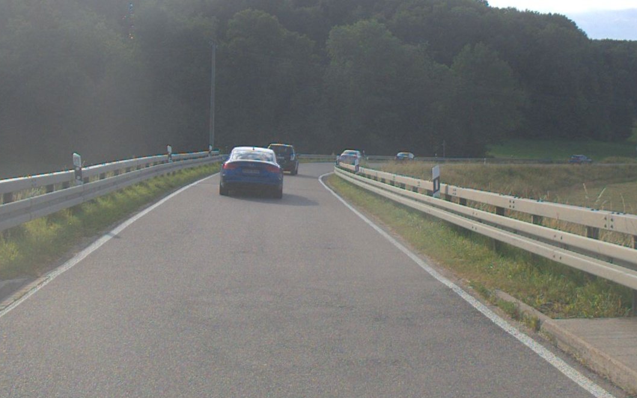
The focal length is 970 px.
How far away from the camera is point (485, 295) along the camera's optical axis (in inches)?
398

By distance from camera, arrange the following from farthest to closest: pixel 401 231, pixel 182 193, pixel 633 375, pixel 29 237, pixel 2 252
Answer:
pixel 182 193, pixel 401 231, pixel 29 237, pixel 2 252, pixel 633 375

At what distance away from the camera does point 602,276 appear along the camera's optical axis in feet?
29.9

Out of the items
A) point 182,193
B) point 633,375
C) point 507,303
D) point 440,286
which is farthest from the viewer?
point 182,193

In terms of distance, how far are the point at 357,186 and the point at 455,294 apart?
22383 mm

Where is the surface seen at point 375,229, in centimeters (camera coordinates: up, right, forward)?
(-53, 102, 1741)

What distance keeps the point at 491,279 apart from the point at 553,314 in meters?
2.43

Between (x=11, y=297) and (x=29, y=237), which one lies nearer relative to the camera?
(x=11, y=297)

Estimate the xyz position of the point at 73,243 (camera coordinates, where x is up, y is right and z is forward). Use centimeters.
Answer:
(-60, -345, 1364)

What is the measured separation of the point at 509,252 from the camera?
41.8 feet

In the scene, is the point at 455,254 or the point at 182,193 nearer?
the point at 455,254

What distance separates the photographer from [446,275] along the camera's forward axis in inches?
455

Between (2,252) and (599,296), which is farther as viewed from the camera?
(2,252)

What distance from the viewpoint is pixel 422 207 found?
19882 mm

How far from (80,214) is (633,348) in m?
11.5

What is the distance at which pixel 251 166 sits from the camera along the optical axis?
26.6 m

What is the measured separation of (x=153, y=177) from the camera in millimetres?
28459

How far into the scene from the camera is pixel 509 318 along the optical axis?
8801mm

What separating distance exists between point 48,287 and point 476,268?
205 inches

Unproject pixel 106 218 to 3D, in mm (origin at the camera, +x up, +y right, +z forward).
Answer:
(-331, -3751, 17090)

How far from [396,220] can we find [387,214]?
172cm

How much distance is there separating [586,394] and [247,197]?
19.1 metres

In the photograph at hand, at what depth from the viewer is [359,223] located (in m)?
18.3
